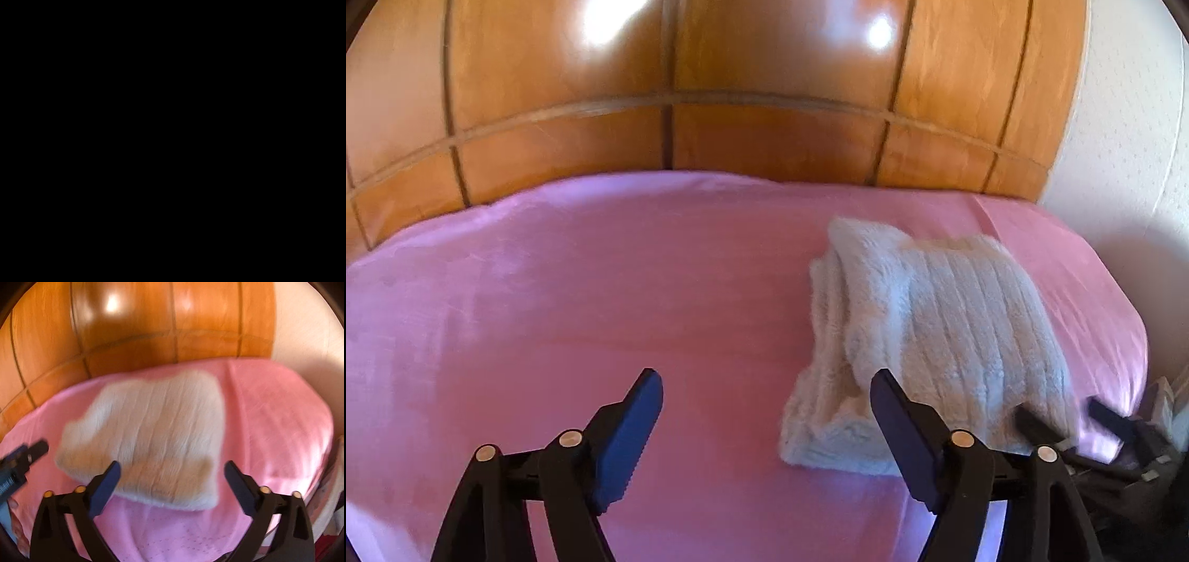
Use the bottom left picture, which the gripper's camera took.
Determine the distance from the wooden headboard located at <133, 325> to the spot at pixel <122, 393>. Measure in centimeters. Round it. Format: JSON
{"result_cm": 39}
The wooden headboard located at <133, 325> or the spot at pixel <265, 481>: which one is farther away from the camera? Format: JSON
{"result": "wooden headboard located at <133, 325>"}
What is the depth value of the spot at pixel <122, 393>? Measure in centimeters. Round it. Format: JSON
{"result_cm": 21}
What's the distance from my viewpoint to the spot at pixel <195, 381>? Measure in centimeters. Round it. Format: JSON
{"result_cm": 21}
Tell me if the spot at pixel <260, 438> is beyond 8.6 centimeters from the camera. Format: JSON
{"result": true}
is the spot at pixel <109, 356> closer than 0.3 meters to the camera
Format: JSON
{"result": false}
